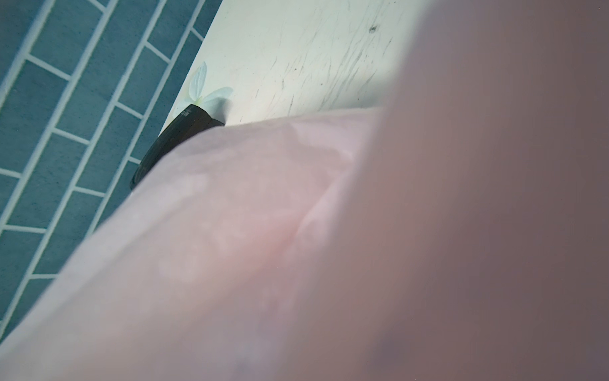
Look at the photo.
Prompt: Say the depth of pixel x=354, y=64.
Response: 18.3 centimetres

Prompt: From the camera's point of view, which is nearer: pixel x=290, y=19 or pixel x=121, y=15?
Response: pixel x=290, y=19

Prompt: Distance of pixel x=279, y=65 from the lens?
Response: 23.3 centimetres

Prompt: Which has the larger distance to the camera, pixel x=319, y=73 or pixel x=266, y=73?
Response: pixel x=266, y=73

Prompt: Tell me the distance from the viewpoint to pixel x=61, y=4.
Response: 26.7 centimetres

